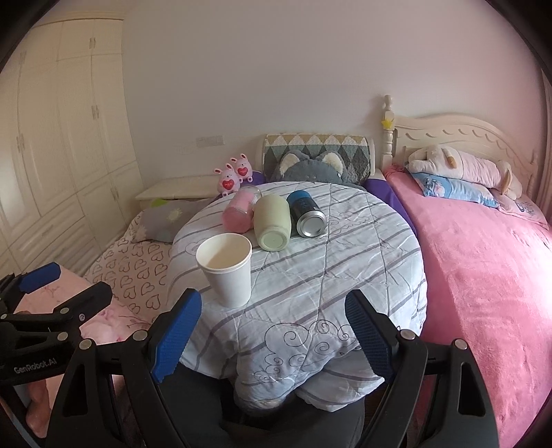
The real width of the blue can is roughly 6 centimetres.
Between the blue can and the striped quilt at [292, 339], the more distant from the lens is the blue can.
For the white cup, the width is 6 centimetres.
